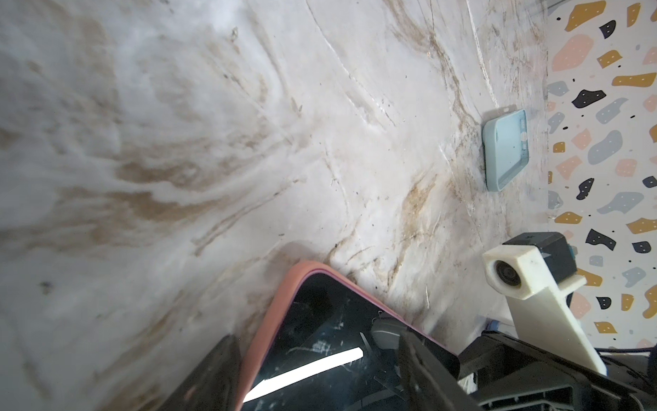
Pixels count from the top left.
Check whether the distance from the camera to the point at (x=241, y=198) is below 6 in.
Yes
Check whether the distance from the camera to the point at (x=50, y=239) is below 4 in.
Yes
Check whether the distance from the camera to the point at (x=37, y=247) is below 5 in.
Yes
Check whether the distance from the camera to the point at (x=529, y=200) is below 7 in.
No
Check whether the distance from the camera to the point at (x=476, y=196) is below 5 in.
No
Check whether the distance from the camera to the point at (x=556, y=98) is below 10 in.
No
